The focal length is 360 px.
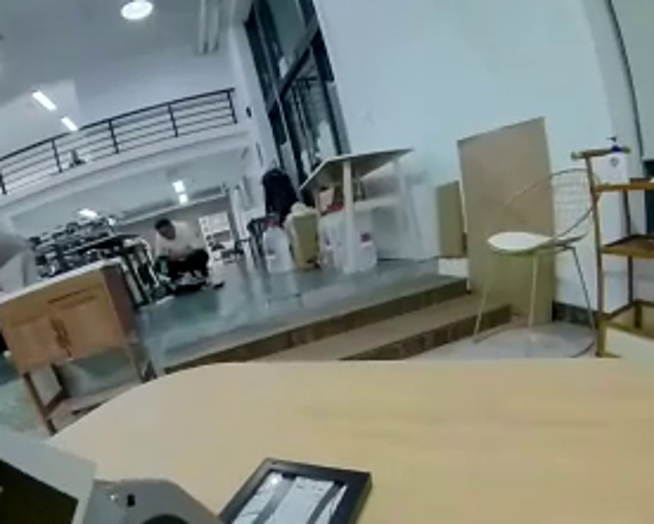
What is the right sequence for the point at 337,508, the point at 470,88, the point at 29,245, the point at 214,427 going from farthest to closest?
the point at 29,245
the point at 470,88
the point at 214,427
the point at 337,508

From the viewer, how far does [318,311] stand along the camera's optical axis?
2021 millimetres

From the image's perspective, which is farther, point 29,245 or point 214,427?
point 29,245

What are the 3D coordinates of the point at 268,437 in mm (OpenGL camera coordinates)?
(-69, -212, -393)

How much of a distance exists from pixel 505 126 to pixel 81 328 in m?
2.348

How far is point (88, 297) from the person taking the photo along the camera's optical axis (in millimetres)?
1425

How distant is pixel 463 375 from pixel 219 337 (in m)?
1.664

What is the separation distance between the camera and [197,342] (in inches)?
74.78

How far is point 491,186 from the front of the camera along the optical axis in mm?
2013

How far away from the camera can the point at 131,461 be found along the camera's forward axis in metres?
0.373

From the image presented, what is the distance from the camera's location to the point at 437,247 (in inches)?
98.99

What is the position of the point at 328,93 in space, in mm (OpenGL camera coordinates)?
(43, 2012, -4278)

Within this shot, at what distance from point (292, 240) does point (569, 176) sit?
7.973ft

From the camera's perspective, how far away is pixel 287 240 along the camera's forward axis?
11.799 feet

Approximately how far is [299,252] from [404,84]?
5.518 ft

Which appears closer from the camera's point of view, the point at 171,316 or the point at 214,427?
the point at 214,427

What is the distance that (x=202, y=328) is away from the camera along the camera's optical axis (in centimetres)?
201.1

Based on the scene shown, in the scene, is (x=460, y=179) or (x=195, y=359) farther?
(x=460, y=179)

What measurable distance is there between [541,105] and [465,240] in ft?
3.083

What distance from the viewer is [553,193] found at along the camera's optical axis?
1672 millimetres

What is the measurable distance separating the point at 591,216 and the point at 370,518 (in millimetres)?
1772

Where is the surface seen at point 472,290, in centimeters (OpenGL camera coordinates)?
(91.6, -15.3, -220.9)

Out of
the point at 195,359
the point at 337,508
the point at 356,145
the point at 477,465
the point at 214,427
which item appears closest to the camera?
the point at 337,508
